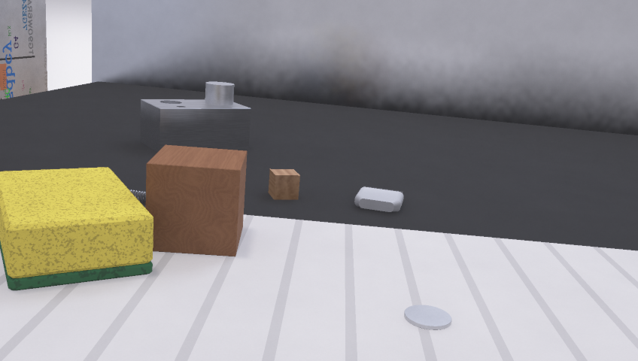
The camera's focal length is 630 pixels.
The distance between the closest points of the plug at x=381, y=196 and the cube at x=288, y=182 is 1.7 in.
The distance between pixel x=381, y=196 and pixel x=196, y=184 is 7.0 in.
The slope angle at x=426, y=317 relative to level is 0 degrees.
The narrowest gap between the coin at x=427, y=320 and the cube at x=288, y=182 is 7.7 in.
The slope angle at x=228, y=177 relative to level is 90 degrees.
